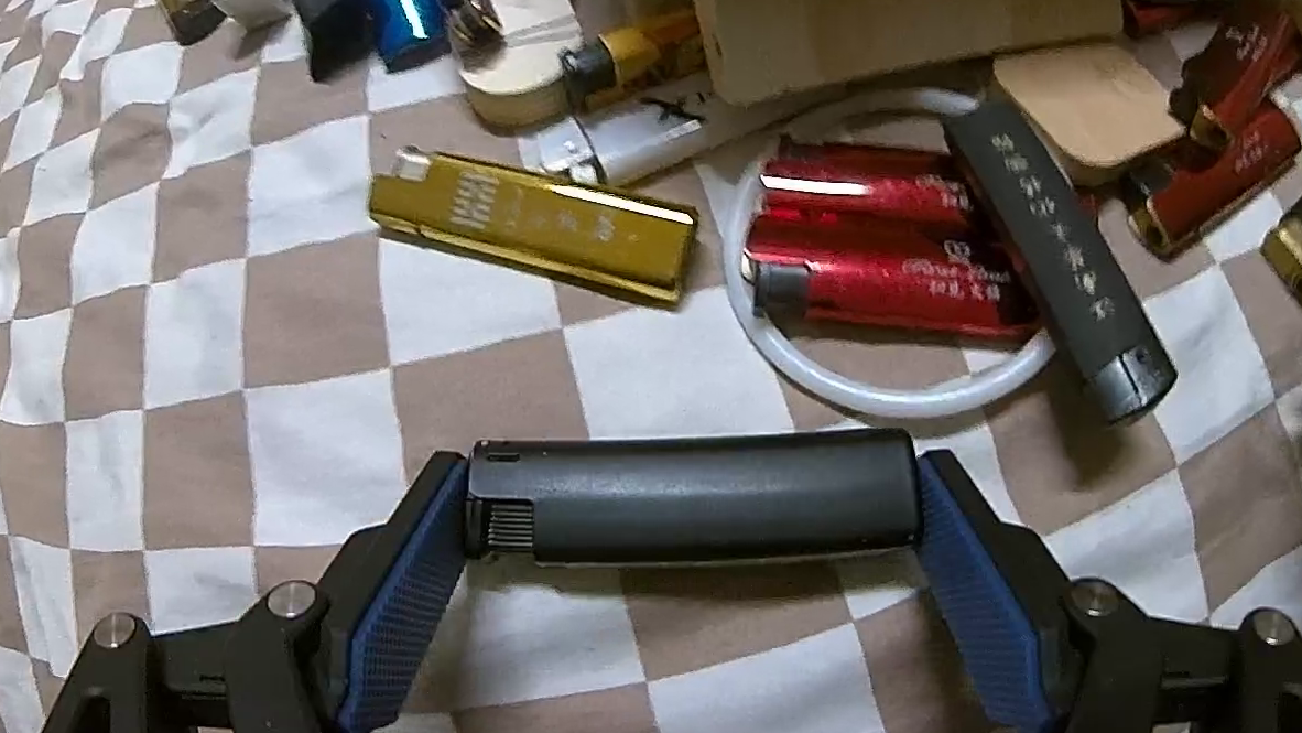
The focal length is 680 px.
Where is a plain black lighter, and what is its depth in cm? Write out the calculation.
Location: (693, 499)
Endpoints: (690, 437), (695, 563)
Size in pixels = √((695 − 690)² + (563 − 437)²) = 126 px
Real size ≈ 2.1 cm
Distance from the camera = focal length × real size ÷ size in pixels = 680 × 2.1 ÷ 126 = 11.3 cm
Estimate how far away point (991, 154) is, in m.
0.134
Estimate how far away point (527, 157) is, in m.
0.161
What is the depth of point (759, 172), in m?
0.153
